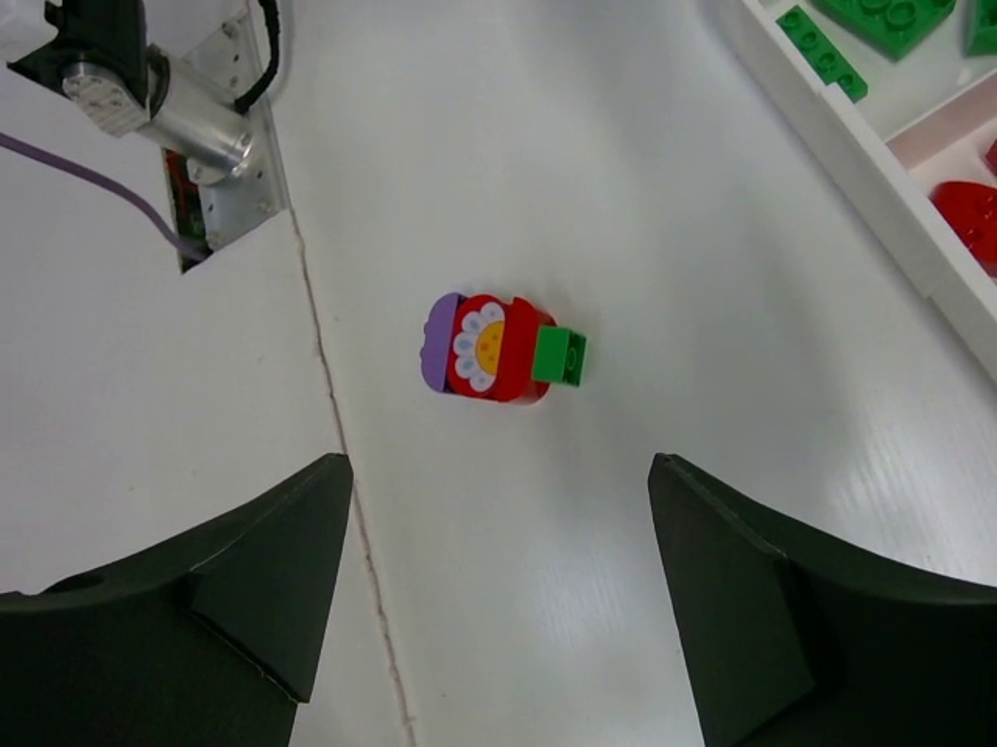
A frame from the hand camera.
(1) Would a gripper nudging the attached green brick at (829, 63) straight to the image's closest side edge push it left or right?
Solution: right
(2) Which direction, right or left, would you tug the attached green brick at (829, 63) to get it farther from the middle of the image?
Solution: right
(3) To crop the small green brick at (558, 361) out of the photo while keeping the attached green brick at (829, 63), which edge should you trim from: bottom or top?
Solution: bottom
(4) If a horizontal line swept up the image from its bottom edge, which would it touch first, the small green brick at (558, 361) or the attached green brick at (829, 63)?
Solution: the small green brick
